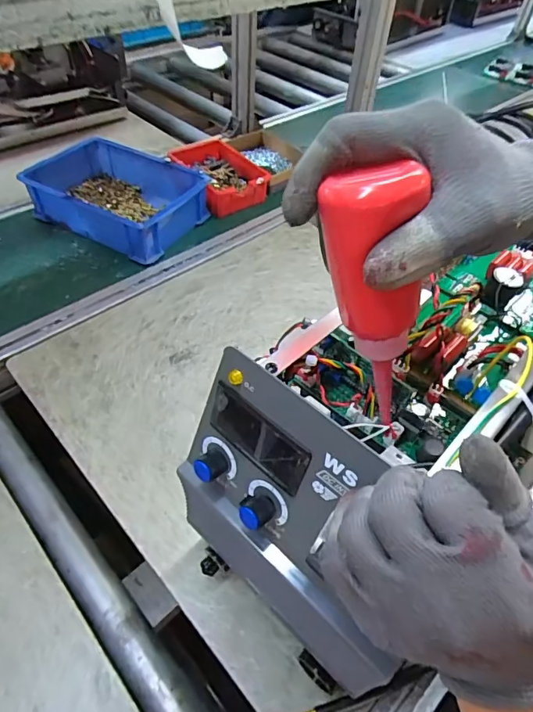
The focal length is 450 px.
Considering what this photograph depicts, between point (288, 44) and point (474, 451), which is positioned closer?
point (474, 451)

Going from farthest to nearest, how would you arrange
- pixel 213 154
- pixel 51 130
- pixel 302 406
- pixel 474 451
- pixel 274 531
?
pixel 51 130, pixel 213 154, pixel 274 531, pixel 302 406, pixel 474 451

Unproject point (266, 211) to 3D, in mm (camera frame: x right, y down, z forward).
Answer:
(1, -301, 947)

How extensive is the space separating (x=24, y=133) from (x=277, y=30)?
1197 millimetres

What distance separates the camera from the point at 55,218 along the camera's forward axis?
0.85 meters

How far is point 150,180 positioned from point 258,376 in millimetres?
771

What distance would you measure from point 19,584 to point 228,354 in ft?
1.20

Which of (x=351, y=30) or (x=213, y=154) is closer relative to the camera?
(x=213, y=154)

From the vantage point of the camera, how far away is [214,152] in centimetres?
100.1

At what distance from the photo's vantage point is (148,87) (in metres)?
1.52

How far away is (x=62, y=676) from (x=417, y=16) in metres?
2.36

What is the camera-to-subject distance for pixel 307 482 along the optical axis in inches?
10.80

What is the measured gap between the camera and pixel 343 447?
0.25 meters

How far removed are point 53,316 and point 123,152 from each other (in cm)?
40.8

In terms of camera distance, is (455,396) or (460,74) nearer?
(455,396)

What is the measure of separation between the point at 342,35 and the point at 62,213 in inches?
59.76

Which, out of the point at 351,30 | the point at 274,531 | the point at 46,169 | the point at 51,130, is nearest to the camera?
the point at 274,531

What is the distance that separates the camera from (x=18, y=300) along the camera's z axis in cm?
72.9

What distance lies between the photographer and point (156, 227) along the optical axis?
2.498ft

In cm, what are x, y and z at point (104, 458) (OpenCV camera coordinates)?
(-19.7, 12.4, 55.2)

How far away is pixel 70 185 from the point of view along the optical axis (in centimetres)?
92.7

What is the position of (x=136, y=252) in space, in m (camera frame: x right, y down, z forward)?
(-0.229, -0.182, 0.798)

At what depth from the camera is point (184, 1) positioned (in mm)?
569
